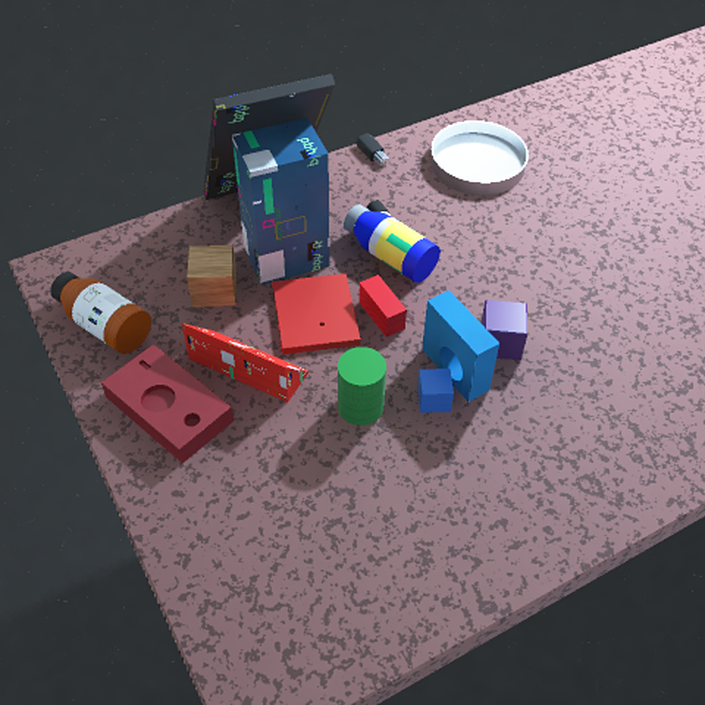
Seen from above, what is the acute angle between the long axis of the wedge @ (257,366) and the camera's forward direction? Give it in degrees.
63
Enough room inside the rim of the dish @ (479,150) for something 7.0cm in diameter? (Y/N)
Y
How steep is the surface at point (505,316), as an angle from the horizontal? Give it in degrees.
0
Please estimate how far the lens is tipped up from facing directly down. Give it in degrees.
39
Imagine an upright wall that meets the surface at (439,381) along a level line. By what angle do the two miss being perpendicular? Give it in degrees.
0
